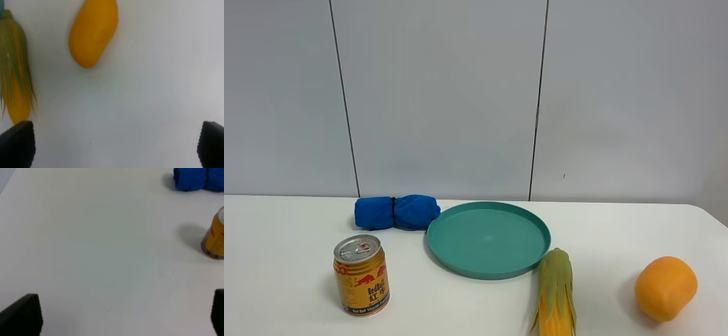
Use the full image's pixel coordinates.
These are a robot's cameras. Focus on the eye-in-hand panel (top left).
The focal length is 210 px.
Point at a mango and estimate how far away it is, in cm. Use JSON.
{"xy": [94, 29], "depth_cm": 32.4}
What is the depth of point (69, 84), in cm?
39.1
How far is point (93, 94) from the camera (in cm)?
38.6
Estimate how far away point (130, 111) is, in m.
0.378
